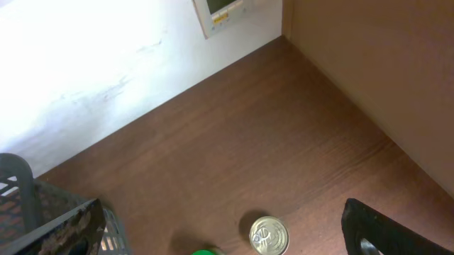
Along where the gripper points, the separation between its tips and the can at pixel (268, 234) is 25 cm.
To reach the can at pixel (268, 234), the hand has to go right.
